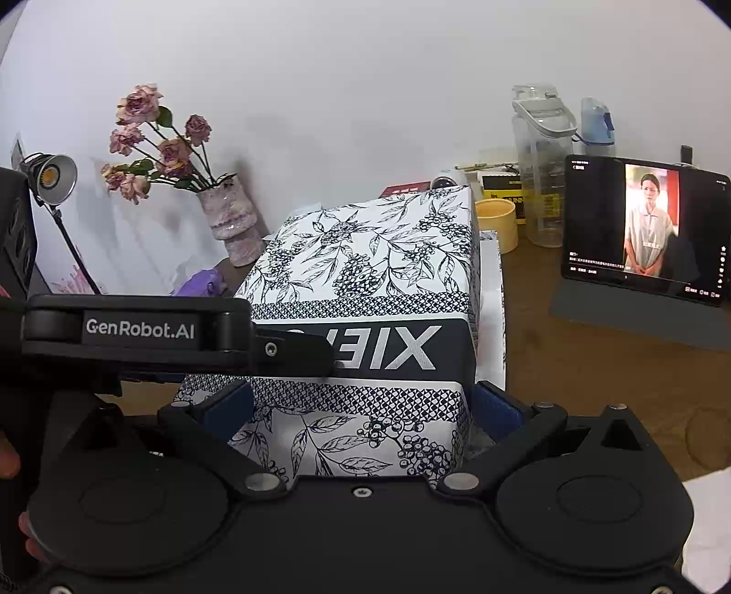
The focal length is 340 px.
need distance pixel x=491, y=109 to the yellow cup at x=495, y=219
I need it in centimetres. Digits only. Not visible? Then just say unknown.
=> 26.7
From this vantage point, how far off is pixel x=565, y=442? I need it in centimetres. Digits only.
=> 7.5
